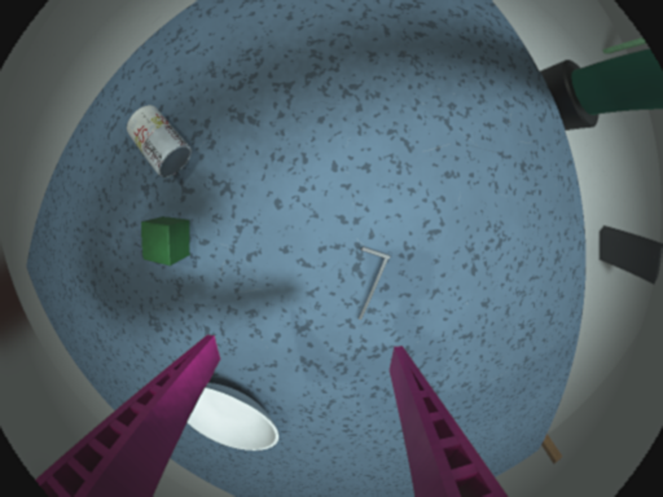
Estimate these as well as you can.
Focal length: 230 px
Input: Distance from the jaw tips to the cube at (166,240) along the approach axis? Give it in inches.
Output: 2.4
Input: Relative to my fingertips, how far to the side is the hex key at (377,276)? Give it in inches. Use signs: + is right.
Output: 1.9
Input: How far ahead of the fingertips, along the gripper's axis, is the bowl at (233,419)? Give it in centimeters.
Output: 9.0
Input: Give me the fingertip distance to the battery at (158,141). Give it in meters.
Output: 0.173
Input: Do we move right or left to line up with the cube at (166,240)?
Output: left
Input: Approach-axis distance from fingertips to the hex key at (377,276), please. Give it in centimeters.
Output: 9.4
